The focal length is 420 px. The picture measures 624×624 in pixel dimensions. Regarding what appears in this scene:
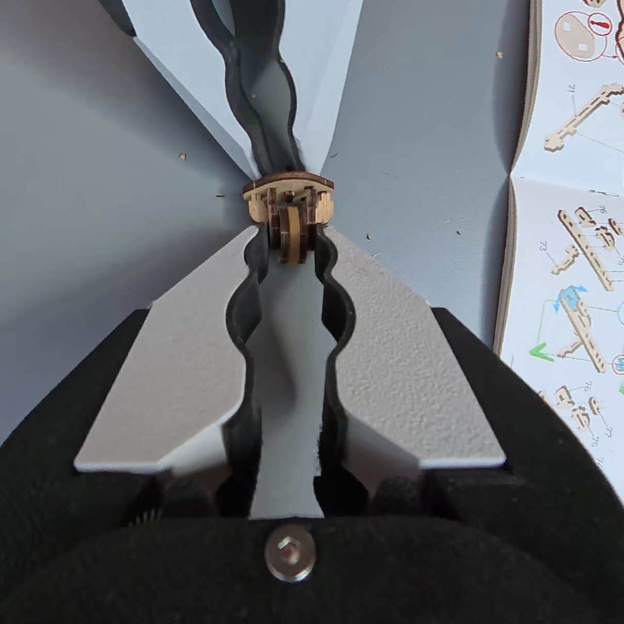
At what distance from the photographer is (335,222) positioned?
0.16m

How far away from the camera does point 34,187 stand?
5.58 inches

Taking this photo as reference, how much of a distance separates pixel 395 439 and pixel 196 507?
3.1cm

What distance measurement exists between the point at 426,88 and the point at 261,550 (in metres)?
0.17

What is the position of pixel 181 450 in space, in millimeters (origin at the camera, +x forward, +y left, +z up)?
(68, 21, -21)

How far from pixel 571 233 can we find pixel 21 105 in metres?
0.21

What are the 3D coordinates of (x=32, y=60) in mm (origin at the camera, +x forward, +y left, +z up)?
(139, 103, 93)

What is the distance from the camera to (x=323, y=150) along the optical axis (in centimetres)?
13.5

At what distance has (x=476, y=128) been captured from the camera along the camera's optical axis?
0.17m

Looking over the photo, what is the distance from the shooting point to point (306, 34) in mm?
105

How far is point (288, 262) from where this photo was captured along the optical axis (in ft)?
0.46

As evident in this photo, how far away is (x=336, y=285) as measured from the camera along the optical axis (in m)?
0.10

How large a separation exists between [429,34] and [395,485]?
0.569 ft

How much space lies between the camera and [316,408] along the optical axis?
16.0cm
